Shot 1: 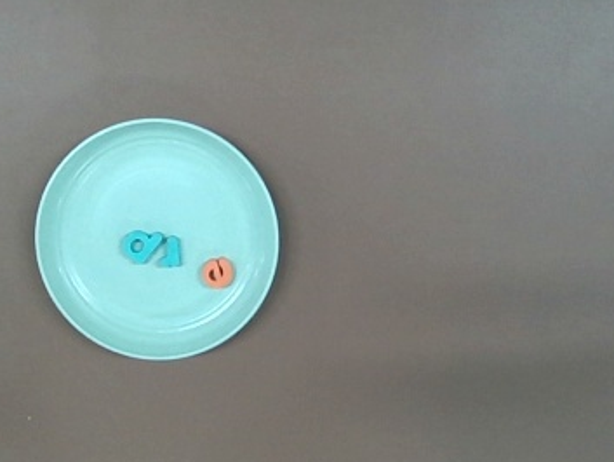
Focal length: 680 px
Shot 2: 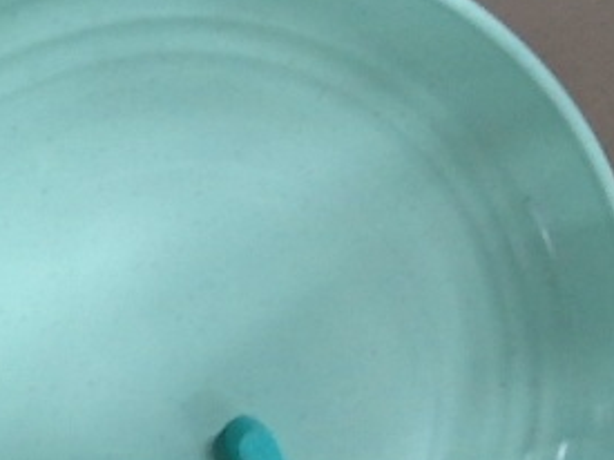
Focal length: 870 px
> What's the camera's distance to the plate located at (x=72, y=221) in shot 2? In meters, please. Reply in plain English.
Looking through the camera, the plate located at (x=72, y=221) in shot 2 is about 0.158 meters away.
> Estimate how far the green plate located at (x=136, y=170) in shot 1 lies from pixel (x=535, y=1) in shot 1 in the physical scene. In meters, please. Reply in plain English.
As the crow flies, pixel (x=535, y=1) in shot 1 to the green plate located at (x=136, y=170) in shot 1 is 0.350 meters.
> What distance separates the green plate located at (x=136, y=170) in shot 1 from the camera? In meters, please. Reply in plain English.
The camera is separated from the green plate located at (x=136, y=170) in shot 1 by 0.547 meters.
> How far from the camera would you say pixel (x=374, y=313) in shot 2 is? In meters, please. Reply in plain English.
Measured from the camera, pixel (x=374, y=313) in shot 2 is 0.187 meters away.
